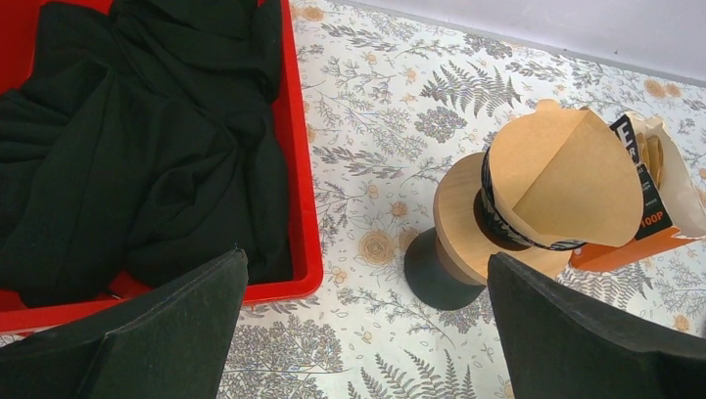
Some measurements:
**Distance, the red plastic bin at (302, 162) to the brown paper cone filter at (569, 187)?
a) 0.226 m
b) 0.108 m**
a

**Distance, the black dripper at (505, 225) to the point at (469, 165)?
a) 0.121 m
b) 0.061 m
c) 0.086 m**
c

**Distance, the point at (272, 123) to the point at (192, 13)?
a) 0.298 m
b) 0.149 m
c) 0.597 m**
b

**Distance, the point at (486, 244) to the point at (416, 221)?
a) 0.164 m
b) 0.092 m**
a

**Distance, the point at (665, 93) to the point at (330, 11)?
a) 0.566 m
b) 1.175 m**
a

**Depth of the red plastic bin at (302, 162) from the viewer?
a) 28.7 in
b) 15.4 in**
b

